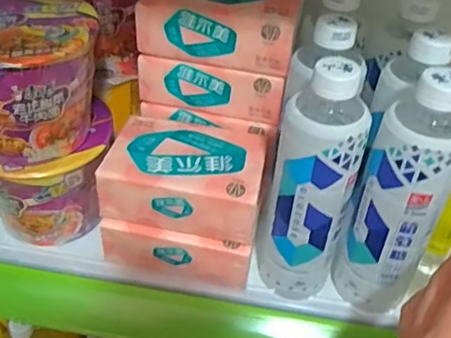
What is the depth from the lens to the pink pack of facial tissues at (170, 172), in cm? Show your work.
Opposite edges: (101, 163), (261, 192)
Real size across the view ~ 14.3 cm
Size in the image = sqrt((261 - 101)**2 + (192 - 163)**2) = 163 px
Focal length ~ 540 px
Distance = focal length * real size / size in the image = 540 * 14.3 / 163 = 47.4 cm
